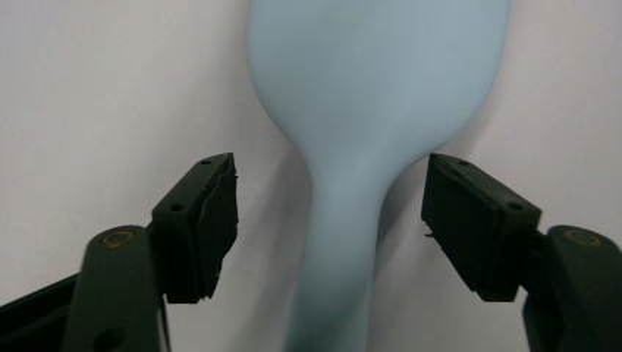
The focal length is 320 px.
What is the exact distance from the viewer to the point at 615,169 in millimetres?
116

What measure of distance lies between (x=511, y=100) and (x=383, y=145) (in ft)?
0.22

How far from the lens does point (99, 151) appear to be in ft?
0.41

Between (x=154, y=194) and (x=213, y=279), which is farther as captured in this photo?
(x=154, y=194)

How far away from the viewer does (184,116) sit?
125 mm

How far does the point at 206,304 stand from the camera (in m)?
0.12

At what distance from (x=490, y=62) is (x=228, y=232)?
0.09 meters

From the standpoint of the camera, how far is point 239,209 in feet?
0.40

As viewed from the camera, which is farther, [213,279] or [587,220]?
[587,220]

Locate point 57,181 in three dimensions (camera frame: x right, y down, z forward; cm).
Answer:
(-10.2, 0.2, 12.7)

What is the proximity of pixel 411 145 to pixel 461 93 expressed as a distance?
0.062ft

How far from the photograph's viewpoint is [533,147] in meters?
0.12

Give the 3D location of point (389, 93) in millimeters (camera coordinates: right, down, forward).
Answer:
(21, -22, 85)

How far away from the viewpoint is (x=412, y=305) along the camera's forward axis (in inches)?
4.68

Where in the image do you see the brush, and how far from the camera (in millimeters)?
(367, 110), 86 millimeters

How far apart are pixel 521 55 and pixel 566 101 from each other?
2.4 centimetres

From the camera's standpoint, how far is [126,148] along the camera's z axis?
0.412 ft
